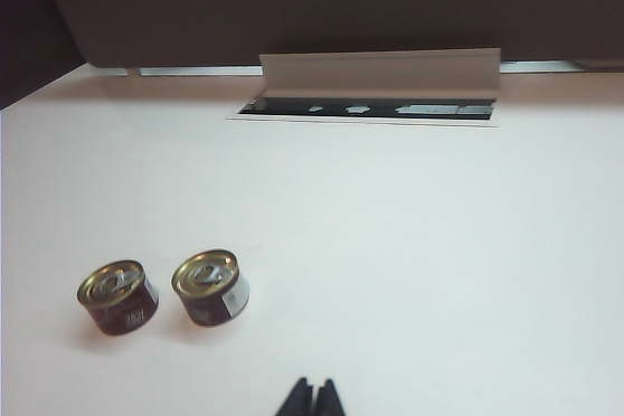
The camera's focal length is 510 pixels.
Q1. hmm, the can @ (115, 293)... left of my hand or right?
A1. Left.

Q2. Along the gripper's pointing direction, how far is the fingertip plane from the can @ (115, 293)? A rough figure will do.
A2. Around 25 centimetres.

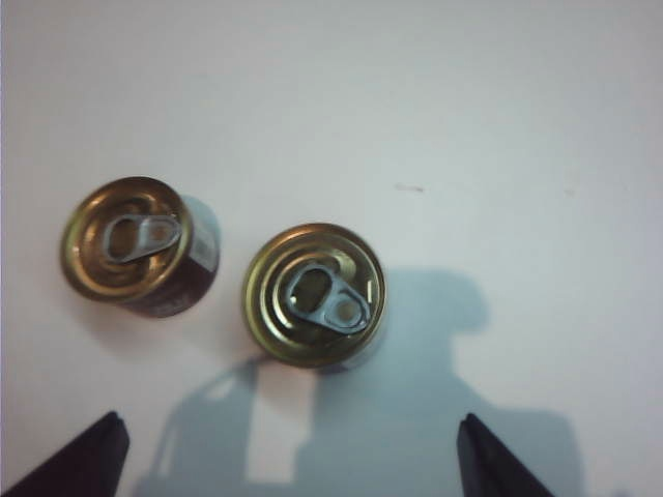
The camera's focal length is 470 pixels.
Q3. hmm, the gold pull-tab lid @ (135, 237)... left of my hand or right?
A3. Left.

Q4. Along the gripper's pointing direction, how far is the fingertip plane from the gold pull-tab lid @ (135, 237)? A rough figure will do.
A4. Around 10 centimetres.

